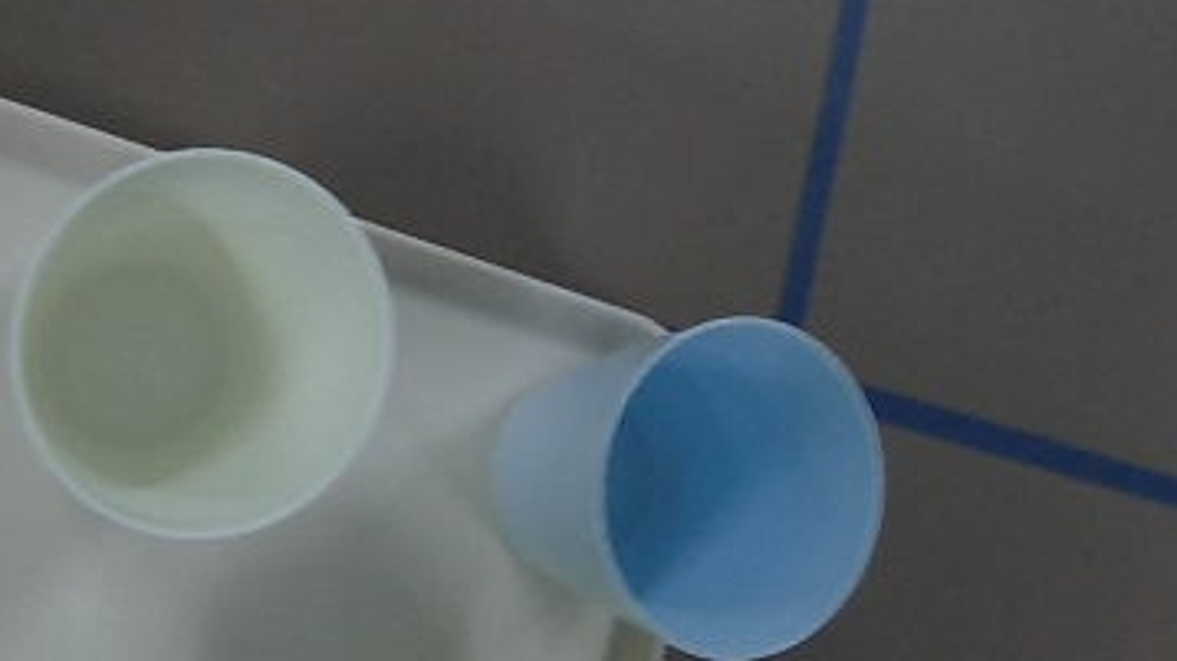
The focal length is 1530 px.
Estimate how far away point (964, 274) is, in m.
0.523
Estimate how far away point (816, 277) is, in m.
0.490
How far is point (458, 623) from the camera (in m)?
0.414
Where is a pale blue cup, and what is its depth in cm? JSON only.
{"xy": [692, 478], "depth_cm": 40.0}
